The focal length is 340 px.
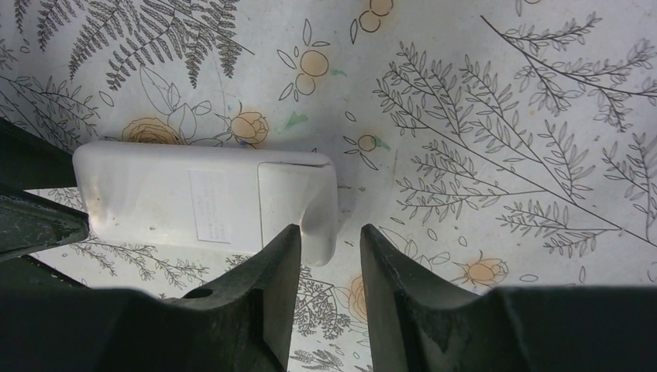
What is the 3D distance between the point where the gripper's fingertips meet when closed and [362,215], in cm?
2.8

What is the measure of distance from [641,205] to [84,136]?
0.910 feet

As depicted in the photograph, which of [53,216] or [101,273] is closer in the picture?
[53,216]

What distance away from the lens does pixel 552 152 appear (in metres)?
0.147

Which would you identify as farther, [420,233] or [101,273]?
[101,273]

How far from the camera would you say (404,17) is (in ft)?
0.451

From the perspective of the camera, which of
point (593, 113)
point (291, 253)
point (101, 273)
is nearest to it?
point (291, 253)

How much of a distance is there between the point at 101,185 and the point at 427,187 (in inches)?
6.37

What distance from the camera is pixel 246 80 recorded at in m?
0.156

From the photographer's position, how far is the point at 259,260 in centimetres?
9.9

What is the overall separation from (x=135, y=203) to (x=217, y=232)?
0.146 feet

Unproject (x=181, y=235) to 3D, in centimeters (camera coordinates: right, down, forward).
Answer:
(-7.7, 2.3, 17.1)

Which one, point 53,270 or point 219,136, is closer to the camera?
point 219,136

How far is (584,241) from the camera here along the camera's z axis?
6.25 inches

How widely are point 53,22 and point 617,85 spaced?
0.255 meters

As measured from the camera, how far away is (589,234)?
6.19 inches

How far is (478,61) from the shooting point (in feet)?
0.457

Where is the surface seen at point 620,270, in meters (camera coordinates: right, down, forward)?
(0.141, 0.039, 0.161)

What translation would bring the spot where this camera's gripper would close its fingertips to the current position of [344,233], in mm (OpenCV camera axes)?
(7, 5, 27)

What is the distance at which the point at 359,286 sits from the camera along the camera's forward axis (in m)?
0.187

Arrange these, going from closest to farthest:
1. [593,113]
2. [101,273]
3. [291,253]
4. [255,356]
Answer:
[255,356] → [291,253] → [593,113] → [101,273]

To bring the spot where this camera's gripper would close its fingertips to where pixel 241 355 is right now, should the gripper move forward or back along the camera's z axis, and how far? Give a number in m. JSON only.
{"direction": "back", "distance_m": 0.091}

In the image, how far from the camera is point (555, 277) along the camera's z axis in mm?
168

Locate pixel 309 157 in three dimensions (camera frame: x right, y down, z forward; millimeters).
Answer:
(-10, -14, 150)

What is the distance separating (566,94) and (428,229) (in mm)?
83

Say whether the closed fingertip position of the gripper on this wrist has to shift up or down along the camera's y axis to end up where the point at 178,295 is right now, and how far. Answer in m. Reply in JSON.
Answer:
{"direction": "down", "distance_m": 0.048}

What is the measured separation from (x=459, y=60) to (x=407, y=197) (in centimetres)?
6.5
